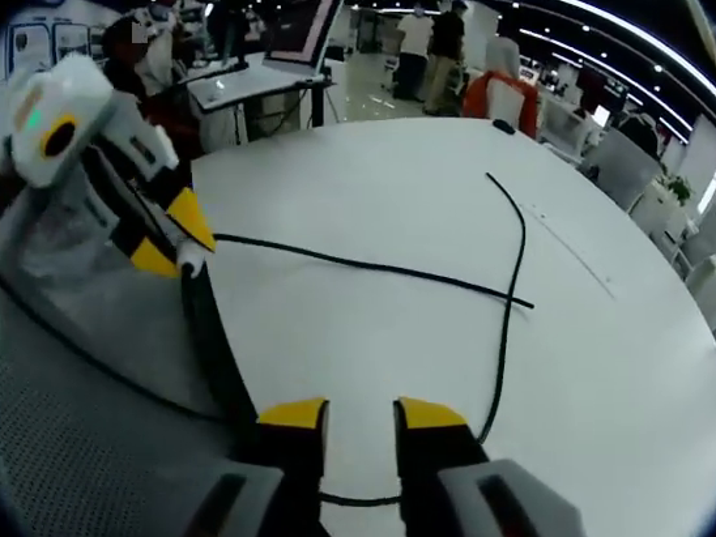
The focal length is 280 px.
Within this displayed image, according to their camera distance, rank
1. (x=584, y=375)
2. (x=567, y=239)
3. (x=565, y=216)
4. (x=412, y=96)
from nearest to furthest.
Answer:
1. (x=584, y=375)
2. (x=567, y=239)
3. (x=565, y=216)
4. (x=412, y=96)

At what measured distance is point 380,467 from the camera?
0.644 feet

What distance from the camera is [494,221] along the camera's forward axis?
44.3 cm

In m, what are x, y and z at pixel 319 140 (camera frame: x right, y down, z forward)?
(-0.091, -0.301, 0.594)

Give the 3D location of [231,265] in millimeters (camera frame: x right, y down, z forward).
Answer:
(-165, -4, 334)

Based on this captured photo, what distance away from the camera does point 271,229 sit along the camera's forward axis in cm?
38.2

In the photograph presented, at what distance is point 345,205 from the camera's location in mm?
428

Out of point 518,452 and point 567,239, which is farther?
point 567,239

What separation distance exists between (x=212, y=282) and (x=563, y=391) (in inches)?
18.10

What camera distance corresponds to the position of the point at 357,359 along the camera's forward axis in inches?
10.48

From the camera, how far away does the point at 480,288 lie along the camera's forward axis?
0.334 meters

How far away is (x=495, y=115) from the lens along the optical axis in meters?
1.849

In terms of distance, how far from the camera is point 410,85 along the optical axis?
3602mm

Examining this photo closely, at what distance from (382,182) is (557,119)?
2404mm

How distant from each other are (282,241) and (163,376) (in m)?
0.234

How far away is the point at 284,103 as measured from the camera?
6.458 feet

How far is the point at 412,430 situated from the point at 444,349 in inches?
8.45

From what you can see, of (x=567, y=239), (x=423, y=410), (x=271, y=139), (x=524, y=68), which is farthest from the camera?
(x=524, y=68)

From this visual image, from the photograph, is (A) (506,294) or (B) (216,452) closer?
(B) (216,452)

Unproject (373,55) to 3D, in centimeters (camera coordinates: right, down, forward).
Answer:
(27.9, -442.5, 445.1)

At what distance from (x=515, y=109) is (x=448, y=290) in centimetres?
232.2

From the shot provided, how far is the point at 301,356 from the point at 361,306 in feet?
0.290
